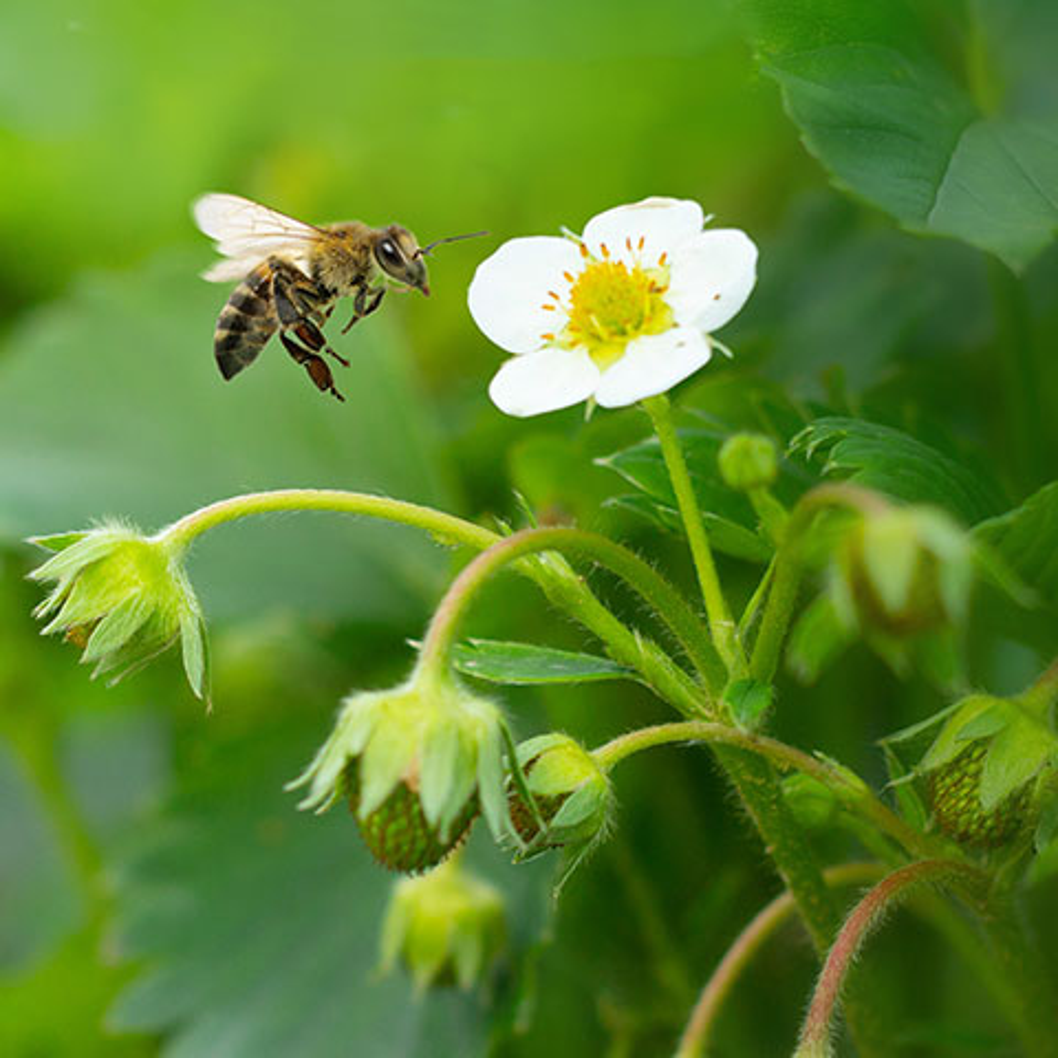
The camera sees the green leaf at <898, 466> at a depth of 13 cm.
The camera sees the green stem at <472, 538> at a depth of 13 cm.
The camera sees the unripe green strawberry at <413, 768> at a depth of 12 cm.
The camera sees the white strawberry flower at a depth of 13 cm.
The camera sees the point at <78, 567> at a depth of 13 cm.
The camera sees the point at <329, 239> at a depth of 16 cm.
